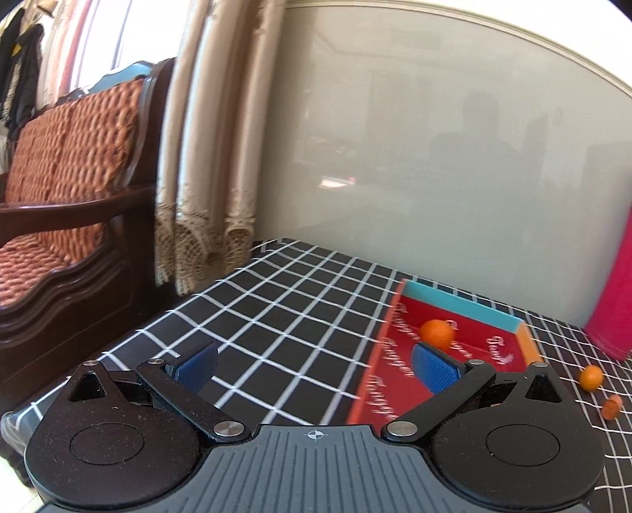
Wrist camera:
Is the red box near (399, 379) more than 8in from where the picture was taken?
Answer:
Yes.
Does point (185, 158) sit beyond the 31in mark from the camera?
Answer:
No.
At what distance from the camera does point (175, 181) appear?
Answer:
19.8in.
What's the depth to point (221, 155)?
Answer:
20.8in.
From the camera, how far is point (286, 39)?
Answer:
19.7in.
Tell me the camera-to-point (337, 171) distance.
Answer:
22.2in.
